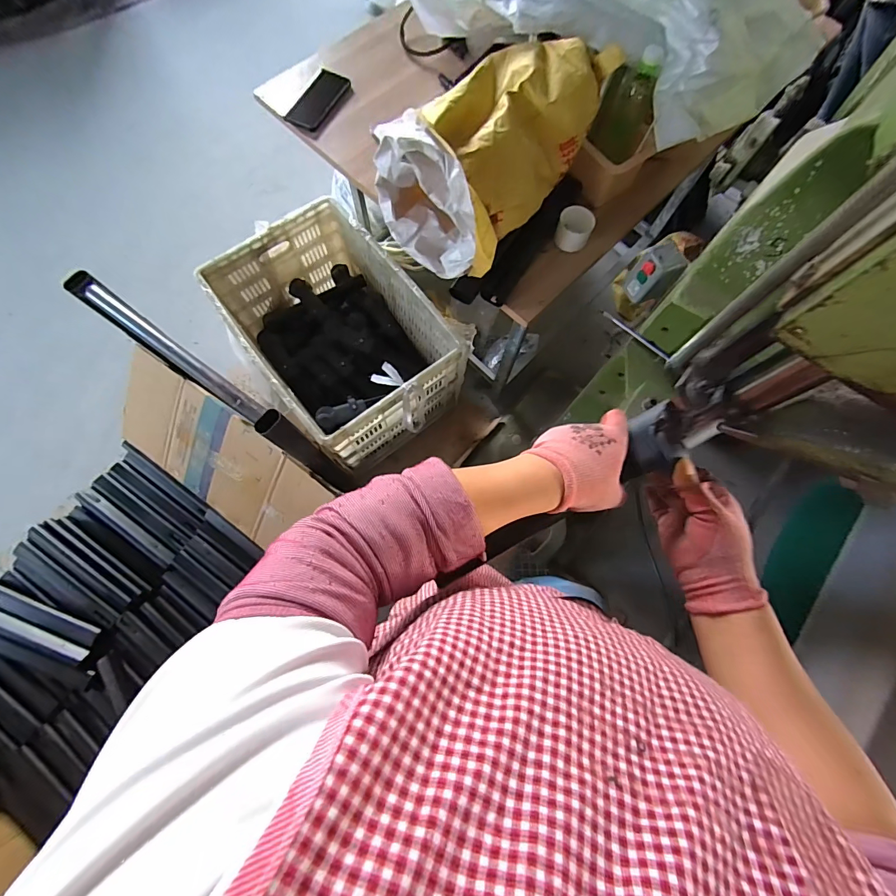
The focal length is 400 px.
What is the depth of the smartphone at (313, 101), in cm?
87.2
